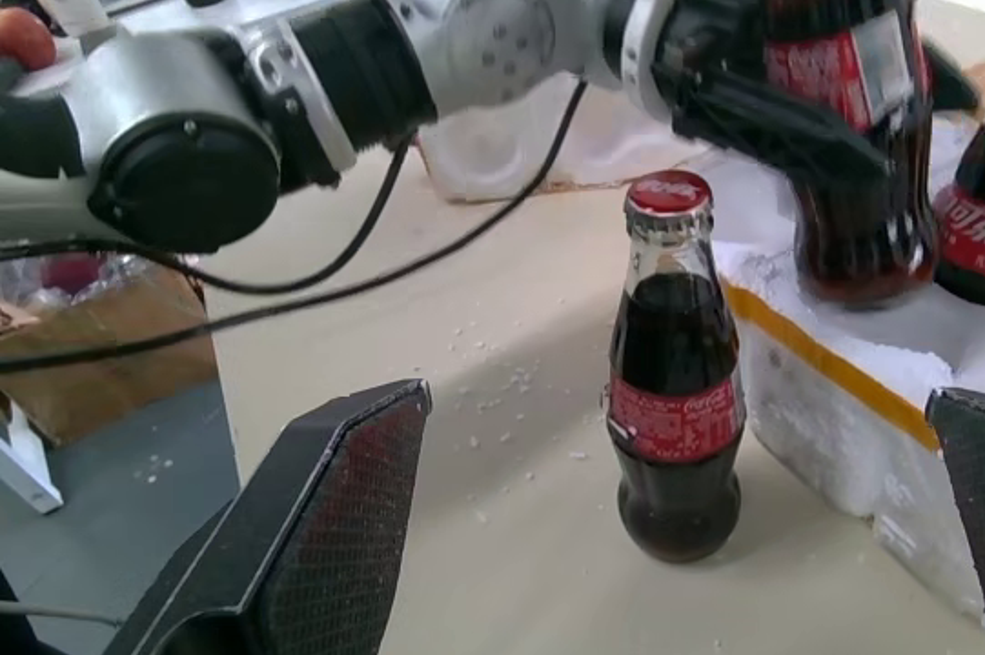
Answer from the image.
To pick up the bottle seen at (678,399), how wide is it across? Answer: 4.6 centimeters.
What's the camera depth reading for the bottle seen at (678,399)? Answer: 26.1 centimeters.
